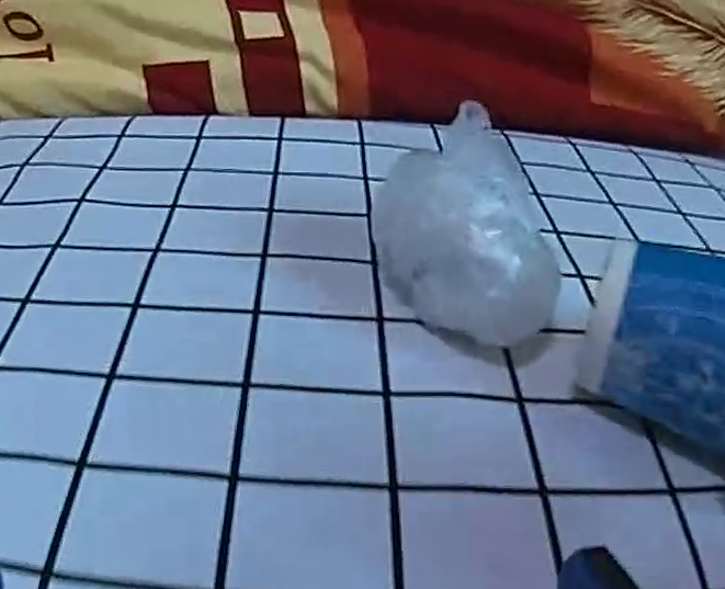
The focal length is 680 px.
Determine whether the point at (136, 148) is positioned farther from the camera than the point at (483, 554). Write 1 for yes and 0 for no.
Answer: 1
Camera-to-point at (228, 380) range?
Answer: Looks like 0.213 m.
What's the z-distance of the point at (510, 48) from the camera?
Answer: Roughly 0.418 m from the viewpoint.
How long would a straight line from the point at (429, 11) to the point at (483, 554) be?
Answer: 0.352 m
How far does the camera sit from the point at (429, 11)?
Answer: 0.412 m.
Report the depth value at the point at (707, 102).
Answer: I'd say 0.435 m.
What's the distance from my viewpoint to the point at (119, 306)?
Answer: The point at (119, 306) sits about 0.238 m away.
